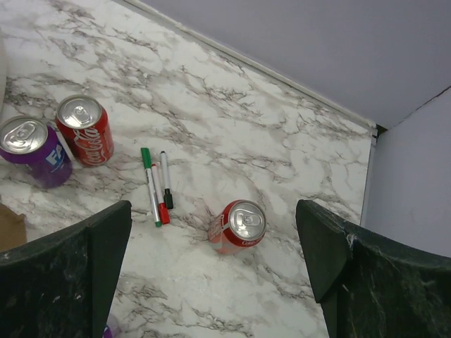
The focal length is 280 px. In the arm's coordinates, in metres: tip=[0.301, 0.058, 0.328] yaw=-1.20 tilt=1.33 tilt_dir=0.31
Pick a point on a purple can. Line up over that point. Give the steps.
Purple can: pixel (30, 144)
Spot straight below the gripper: (167, 268)
Error right in the picture ≈ -0.182 m
Error up in the picture ≈ 0.125 m
Picture right, in the arm's axes = (cos(yaw), sin(yaw)) = (cos(-1.20), sin(-1.20)) = (0.362, -0.932)
Picture up, in the arm's axes = (-sin(yaw), cos(yaw)) = (0.932, 0.362)
Move = error right × picture right + error up × picture up = -0.182 × (0.362, -0.932) + 0.125 × (0.932, 0.362) = (0.051, 0.215) m
Target = tip + move = (0.301, 0.058) + (0.051, 0.215) = (0.352, 0.273) m
Length of the move = √(0.051² + 0.215²) = 0.221 m
Lined up to begin with (within 0.02 m)? 0.221 ≥ 0.02, so no
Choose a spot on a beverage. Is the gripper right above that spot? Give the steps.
Beverage: pixel (238, 229)
Spot straight below the gripper: (167, 268)
Error right in the picture ≈ 0.078 m
Error up in the picture ≈ 0.038 m
Picture right, in the arm's axes = (cos(yaw), sin(yaw)) = (cos(-1.20), sin(-1.20)) = (0.362, -0.932)
Picture up, in the arm's axes = (-sin(yaw), cos(yaw)) = (0.932, 0.362)
Move = error right × picture right + error up × picture up = 0.078 × (0.362, -0.932) + 0.038 × (0.932, 0.362) = (0.064, -0.059) m
Target = tip + move = (0.301, 0.058) + (0.064, -0.059) = (0.365, -0.001) m
Length of the move = √(0.064² + (-0.059)²) = 0.087 m
Lined up (within 0.02 m)? 0.087 ≥ 0.02, so no
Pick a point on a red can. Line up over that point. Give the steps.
Red can: pixel (82, 119)
Spot straight below the gripper: (167, 268)
Error right in the picture ≈ -0.133 m
Error up in the picture ≈ 0.169 m
Picture right, in the arm's axes = (cos(yaw), sin(yaw)) = (cos(-1.20), sin(-1.20)) = (0.362, -0.932)
Picture up, in the arm's axes = (-sin(yaw), cos(yaw)) = (0.932, 0.362)
Move = error right × picture right + error up × picture up = -0.133 × (0.362, -0.932) + 0.169 × (0.932, 0.362) = (0.109, 0.185) m
Target = tip + move = (0.301, 0.058) + (0.109, 0.185) = (0.410, 0.243) m
Length of the move = √(0.109² + 0.185²) = 0.215 m
Lined up to begin with (within 0.02 m)? 0.215 ≥ 0.02, so no
